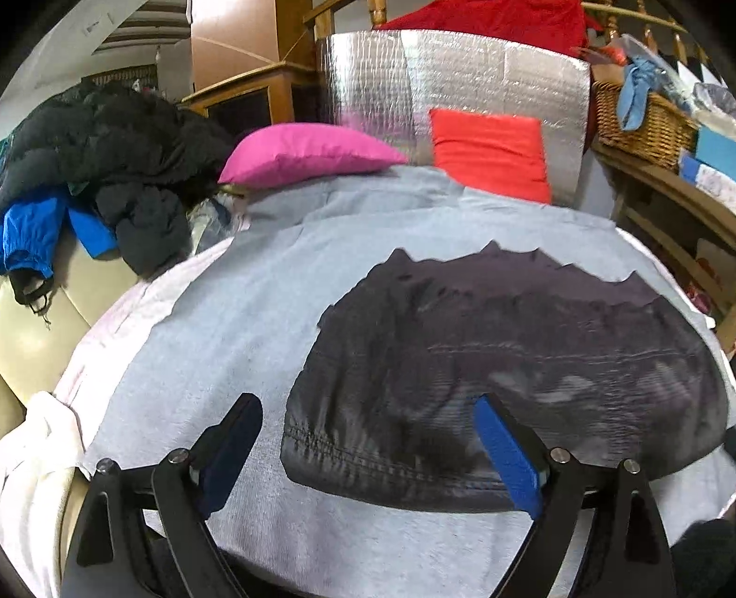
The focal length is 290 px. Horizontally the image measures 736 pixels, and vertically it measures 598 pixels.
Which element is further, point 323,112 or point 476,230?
point 323,112

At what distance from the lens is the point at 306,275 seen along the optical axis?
0.42 m

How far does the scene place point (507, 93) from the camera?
0.72 m

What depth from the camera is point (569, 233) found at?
1.726 feet

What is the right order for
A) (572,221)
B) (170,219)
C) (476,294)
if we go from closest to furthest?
(476,294), (170,219), (572,221)

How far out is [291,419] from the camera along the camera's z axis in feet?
0.58

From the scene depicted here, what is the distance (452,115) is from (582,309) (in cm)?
84.9

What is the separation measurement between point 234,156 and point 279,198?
0.15m

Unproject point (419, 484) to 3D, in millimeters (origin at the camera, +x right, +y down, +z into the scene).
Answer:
(31, 112, 146)

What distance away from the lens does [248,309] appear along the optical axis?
1.170 ft

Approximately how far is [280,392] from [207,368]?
0.330 ft

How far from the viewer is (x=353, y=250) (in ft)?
1.55

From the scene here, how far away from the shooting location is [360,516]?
0.17 metres

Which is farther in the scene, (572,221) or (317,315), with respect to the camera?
(572,221)

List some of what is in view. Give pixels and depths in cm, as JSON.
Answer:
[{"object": "silver foil panel", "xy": [462, 76], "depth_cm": 73.3}, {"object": "red pillow", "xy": [490, 150], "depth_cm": 76.6}, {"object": "large light-grey T-shirt", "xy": [218, 333], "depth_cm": 32.4}, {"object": "pink pillow", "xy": [307, 155], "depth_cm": 52.6}]

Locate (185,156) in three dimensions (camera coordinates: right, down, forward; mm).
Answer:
(-389, -312, 471)

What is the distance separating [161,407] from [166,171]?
0.47m

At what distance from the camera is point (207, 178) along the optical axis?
53.9cm
